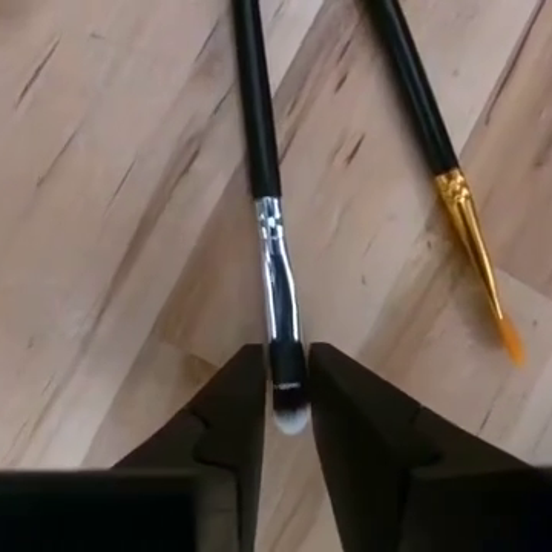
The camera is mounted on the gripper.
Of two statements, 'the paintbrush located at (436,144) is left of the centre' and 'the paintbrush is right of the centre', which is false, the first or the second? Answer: The first.
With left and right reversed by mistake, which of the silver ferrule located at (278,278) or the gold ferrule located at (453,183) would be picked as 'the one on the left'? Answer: The gold ferrule.
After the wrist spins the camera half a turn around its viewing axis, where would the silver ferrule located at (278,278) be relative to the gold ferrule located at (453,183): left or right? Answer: Right.
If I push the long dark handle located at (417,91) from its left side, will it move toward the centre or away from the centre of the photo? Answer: Away from the centre.
